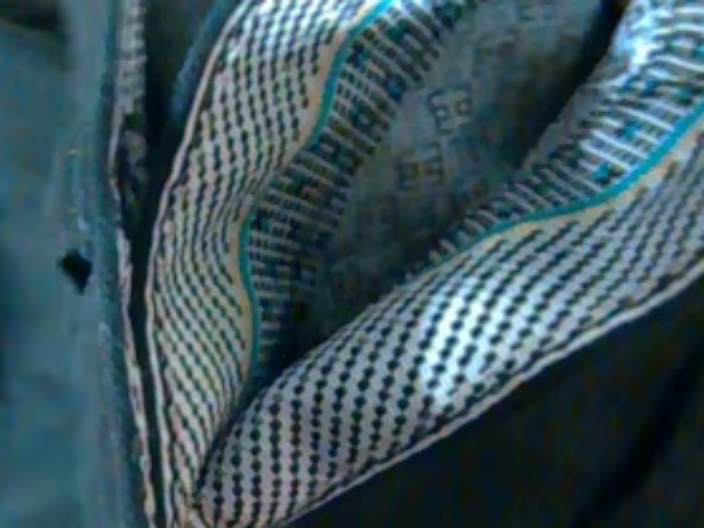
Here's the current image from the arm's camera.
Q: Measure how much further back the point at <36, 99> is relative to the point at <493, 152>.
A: Approx. 8.6cm.
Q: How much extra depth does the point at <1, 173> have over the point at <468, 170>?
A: Approx. 9.1cm.
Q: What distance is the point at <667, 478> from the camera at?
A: Approx. 20.3cm.
